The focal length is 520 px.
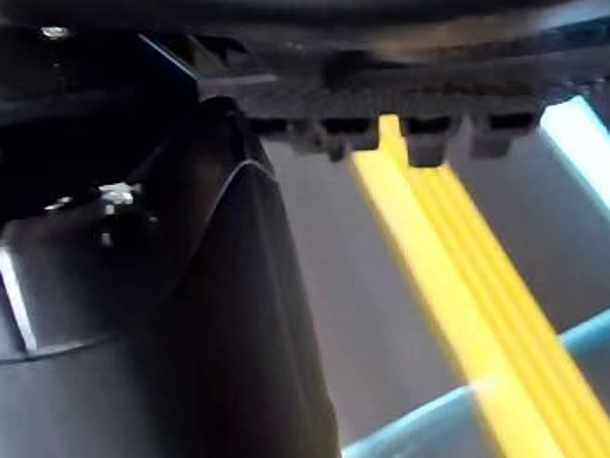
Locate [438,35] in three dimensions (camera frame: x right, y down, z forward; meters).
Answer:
(0.016, -0.022, 0.059)

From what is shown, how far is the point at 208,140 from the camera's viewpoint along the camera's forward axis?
6.5 centimetres

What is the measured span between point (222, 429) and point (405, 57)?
52 mm

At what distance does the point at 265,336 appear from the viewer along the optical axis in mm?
70

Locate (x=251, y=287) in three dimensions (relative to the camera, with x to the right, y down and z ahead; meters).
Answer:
(-0.007, 0.007, 0.067)

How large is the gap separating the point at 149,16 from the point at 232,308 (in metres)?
0.035

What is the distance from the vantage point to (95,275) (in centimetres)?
5.3

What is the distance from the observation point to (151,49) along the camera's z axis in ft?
0.220

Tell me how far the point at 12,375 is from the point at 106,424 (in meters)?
0.010

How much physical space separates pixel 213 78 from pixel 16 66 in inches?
0.96

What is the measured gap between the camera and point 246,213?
6.7 centimetres

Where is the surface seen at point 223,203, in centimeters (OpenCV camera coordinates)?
(-1.0, -0.3, 6.5)

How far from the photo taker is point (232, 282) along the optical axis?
0.064 metres

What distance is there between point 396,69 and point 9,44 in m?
0.050

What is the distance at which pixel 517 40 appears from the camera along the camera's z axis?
0.062 m

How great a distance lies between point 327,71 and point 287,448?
0.173 feet

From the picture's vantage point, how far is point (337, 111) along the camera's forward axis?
0.081 metres

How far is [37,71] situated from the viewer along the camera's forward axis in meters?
0.067
